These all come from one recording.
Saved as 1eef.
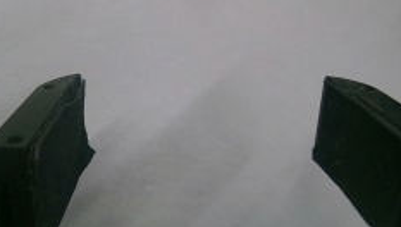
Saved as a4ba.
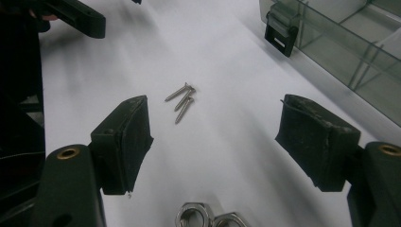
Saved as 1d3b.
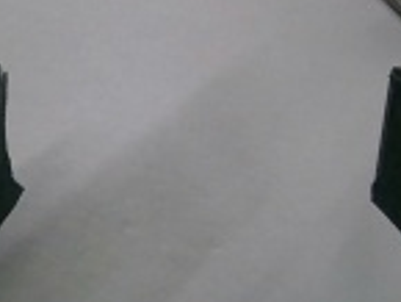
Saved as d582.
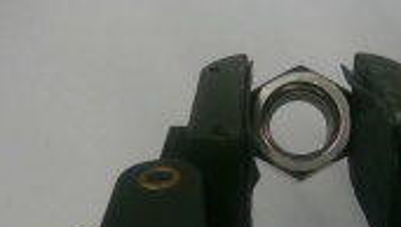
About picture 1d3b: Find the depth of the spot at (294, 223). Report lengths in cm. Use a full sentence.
In camera coordinates, the spot at (294, 223) has a depth of 13.6 centimetres.

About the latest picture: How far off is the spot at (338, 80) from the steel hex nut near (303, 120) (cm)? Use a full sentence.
Between the steel hex nut near (303, 120) and the spot at (338, 80), the distance is 1.5 centimetres.

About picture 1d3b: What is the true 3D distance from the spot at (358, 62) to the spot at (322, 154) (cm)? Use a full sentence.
The Euclidean distance from the spot at (358, 62) to the spot at (322, 154) measures 3.0 centimetres.

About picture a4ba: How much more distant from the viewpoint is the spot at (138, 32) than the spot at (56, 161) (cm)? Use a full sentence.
The range offset of the spot at (138, 32) beyond the spot at (56, 161) is 17.1 centimetres.

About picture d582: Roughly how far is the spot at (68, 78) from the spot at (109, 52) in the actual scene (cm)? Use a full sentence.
The direct distance between the spot at (68, 78) and the spot at (109, 52) works out to 2.0 centimetres.

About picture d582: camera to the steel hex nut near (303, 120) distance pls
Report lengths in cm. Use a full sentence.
In camera coordinates, the steel hex nut near (303, 120) has a depth of 14.1 centimetres.

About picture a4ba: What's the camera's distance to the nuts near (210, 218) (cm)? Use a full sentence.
Seen from the camera, the nuts near (210, 218) lie at a depth of 11.3 centimetres.

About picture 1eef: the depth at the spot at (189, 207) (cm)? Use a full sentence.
Seen from the camera, the spot at (189, 207) lies at a depth of 12.1 centimetres.

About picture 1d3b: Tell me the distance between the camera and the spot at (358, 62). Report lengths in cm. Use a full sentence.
Seen from the camera, the spot at (358, 62) lies at a depth of 15.9 centimetres.

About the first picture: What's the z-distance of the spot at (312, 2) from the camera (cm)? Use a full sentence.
Measured from the camera, the spot at (312, 2) is 17.7 centimetres away.

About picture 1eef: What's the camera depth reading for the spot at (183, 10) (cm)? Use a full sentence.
The camera is separated from the spot at (183, 10) by 15.4 centimetres.

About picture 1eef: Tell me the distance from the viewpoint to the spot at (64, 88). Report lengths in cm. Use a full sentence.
From where the picture was taken, the spot at (64, 88) is about 8.5 centimetres away.

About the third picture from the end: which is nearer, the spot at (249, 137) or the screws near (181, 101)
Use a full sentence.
From the camera's viewpoint, the closer of the spot at (249, 137) and the screws near (181, 101) is the spot at (249, 137).

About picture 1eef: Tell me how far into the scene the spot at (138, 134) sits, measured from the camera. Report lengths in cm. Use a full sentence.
The distance from the camera to the spot at (138, 134) is 12.6 centimetres.

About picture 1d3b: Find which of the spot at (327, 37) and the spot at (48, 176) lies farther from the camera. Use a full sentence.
Of the spot at (327, 37) and the spot at (48, 176), the camera is farther from the spot at (327, 37).

